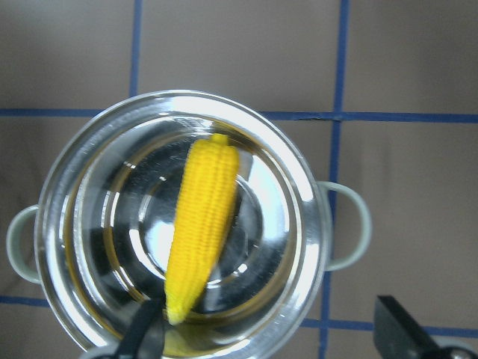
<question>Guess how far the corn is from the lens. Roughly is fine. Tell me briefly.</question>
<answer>About 31 cm.</answer>
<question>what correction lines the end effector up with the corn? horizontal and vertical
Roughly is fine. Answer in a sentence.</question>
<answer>You'd go 5 cm to the left and 0 cm up.</answer>
